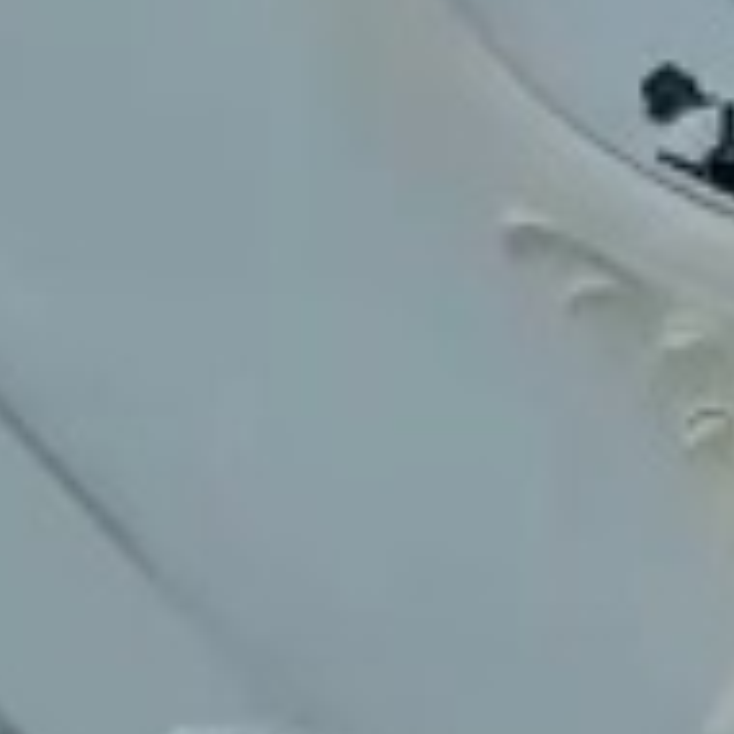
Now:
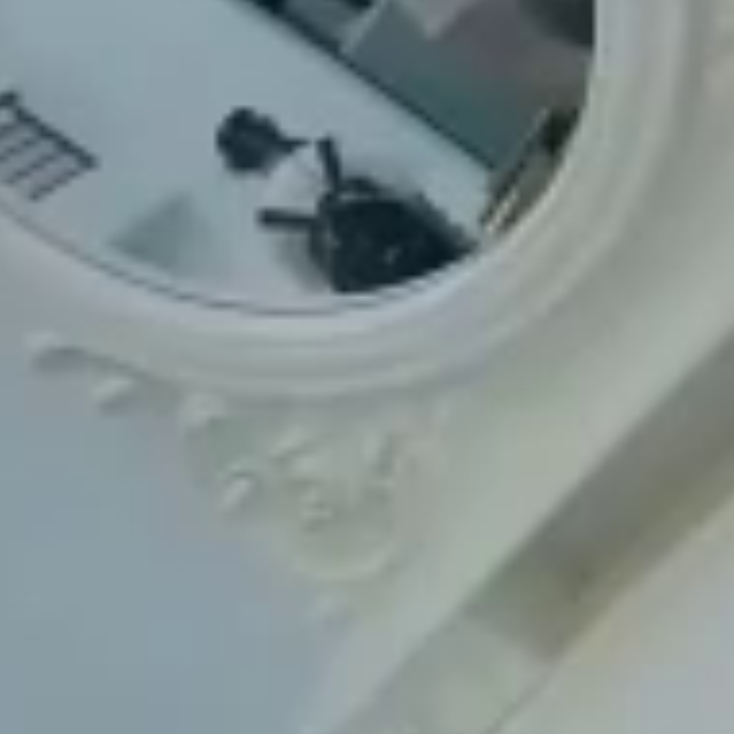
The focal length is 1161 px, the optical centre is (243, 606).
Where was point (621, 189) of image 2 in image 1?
out of view
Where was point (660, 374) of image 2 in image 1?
out of view
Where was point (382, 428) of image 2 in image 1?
out of view
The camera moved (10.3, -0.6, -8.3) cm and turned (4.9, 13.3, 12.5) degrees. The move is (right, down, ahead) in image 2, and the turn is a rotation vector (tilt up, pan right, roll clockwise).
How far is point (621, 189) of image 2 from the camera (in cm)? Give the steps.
Same point in image 1: out of view, so can't triangulate
Depth ≈ 63.9 cm
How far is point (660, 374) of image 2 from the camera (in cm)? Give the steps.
Same point in image 1: out of view, so can't triangulate
Depth ≈ 60.3 cm
